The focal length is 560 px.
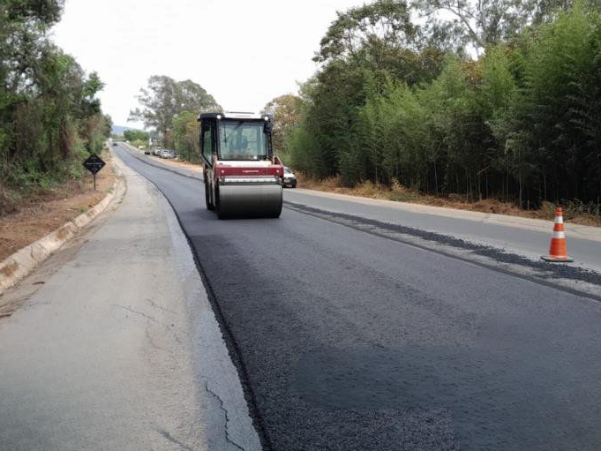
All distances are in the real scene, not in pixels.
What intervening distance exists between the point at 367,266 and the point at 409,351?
3600 mm

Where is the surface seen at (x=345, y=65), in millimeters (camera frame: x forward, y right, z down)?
(30956, 2506, -8861)

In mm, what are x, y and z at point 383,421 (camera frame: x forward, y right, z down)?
(3083, 466, 1099)

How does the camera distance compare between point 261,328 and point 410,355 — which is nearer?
point 410,355

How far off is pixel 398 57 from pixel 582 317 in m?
26.7

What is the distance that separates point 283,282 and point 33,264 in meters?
4.97

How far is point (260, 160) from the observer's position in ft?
49.6

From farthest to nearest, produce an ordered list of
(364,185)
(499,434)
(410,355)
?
1. (364,185)
2. (410,355)
3. (499,434)

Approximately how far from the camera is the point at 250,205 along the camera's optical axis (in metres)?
14.4

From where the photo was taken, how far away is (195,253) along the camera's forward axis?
9390mm

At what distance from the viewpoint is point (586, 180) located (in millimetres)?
14214

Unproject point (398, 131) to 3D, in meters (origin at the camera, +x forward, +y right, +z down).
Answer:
(24.28, 4.29, -4.09)

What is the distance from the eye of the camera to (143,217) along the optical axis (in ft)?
54.1

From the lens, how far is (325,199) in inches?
967

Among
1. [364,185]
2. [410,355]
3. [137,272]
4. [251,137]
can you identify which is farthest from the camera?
[364,185]

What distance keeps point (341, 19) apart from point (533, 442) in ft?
101

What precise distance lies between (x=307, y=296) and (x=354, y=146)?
25162 mm

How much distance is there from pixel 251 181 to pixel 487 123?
7.42 metres

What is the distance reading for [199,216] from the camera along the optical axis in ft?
52.0

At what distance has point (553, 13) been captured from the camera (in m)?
28.9

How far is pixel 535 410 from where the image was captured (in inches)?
125

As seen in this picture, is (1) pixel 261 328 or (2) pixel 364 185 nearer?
(1) pixel 261 328

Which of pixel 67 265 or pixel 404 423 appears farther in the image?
pixel 67 265
